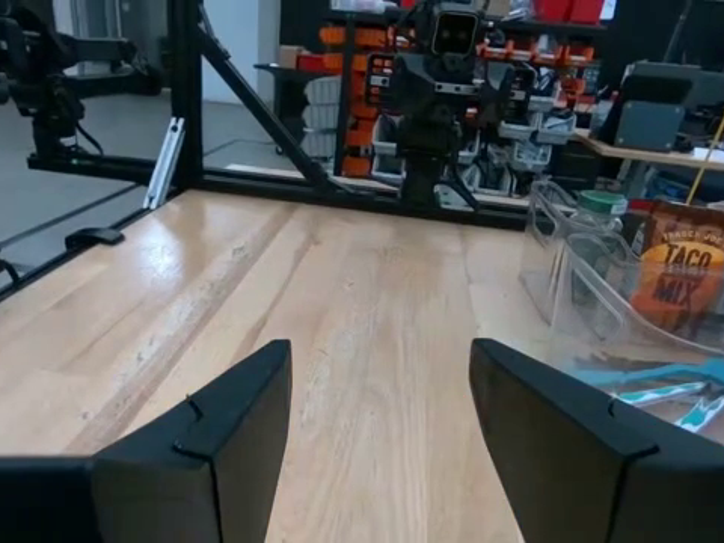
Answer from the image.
Should the end effector go left or right so it's aligned with the pouch reading taco mix at pixel 682,264?
=> right
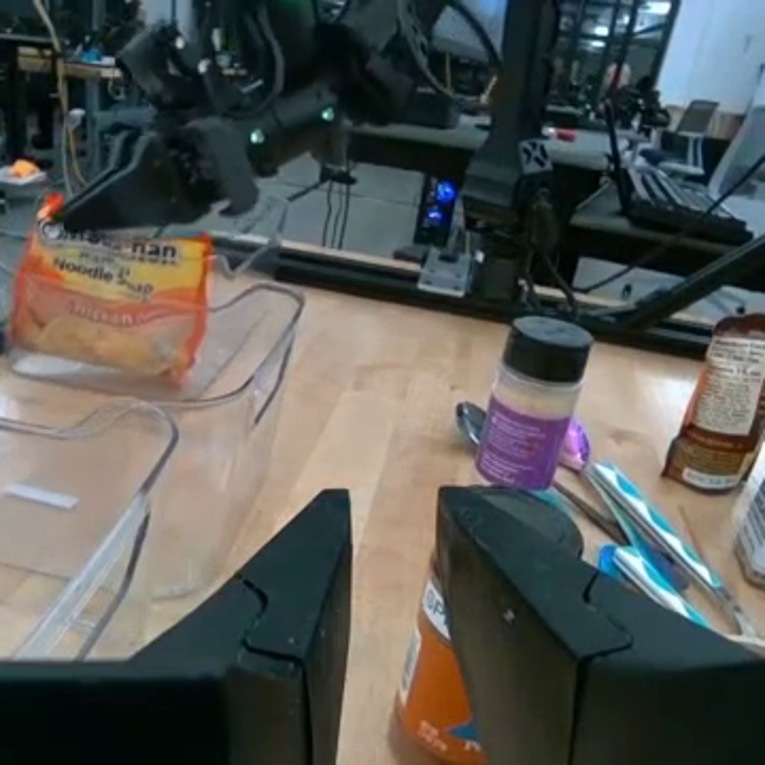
Should the end effector go left or right so it's aligned with the orange-and-yellow noodle packet at pixel 111,298?
=> left
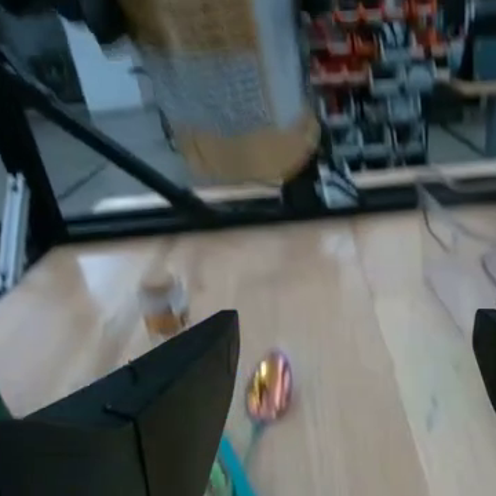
Should the end effector go left or right so it's aligned with the spoon at pixel 266,386?
=> left
